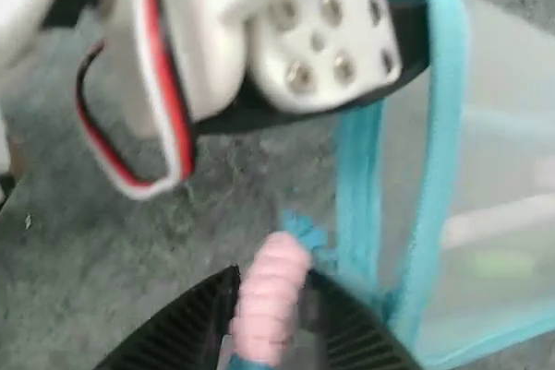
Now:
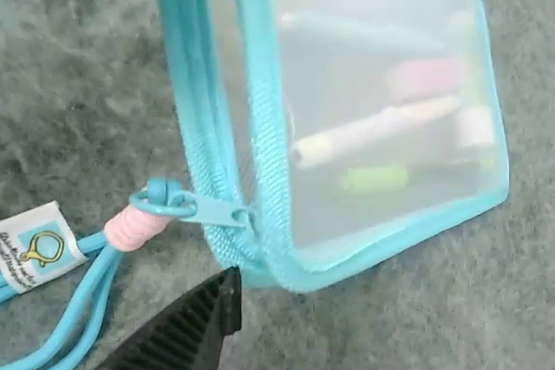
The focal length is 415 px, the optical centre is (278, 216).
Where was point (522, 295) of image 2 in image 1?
out of view
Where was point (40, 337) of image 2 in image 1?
hidden
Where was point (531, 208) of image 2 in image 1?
out of view
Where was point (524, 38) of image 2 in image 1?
out of view
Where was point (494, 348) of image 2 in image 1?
out of view
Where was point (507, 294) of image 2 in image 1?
out of view
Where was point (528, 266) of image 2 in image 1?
out of view
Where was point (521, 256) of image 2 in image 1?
out of view
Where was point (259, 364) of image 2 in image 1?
out of view
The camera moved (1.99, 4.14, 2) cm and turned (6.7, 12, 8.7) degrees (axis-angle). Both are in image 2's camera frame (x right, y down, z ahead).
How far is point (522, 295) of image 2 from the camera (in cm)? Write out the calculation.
Match in image 1: out of view, so can't triangulate
Depth by eye ≈ 26.0 cm
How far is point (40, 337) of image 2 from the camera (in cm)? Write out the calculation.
Match in image 1: hidden, so can't triangulate
Depth by eye ≈ 16.4 cm
